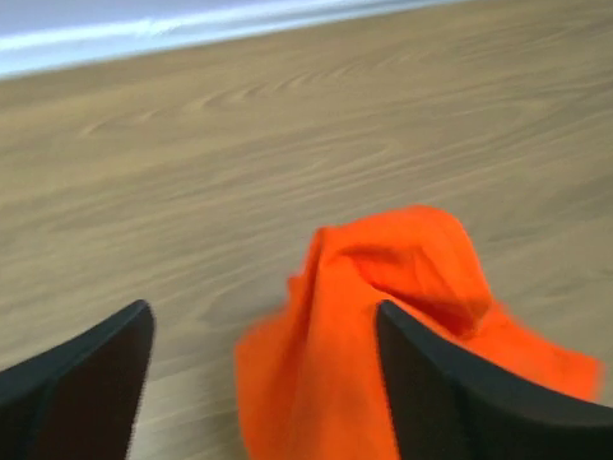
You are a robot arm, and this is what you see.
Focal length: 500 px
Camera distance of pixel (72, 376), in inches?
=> It's 3.6 in away.
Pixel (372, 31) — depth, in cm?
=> Looks like 47.6 cm.
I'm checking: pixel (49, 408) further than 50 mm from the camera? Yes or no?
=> Yes
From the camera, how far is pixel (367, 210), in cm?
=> 40.4 cm, roughly.
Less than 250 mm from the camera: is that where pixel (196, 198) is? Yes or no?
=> No
